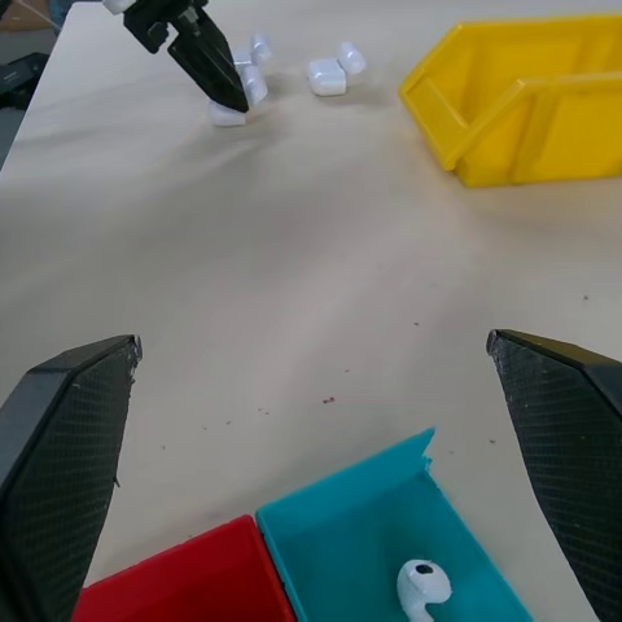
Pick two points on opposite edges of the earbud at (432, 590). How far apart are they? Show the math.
True size: about 1.7 cm
Edge pixels: (398, 590), (451, 590)
Size in the image = 451 - 398 = 53 px
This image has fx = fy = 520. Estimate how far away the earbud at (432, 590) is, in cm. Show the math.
Depth = focal length * true size / size in the image = 520 * 1.7 / 53 = 16.7 cm
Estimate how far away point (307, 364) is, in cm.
25.4
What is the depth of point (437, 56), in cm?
38.7
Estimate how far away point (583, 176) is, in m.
0.358
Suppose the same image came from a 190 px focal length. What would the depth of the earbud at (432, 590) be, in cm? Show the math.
Depth = focal length * true size / size in the image = 190 * 1.7 / 53 = 6.1 cm
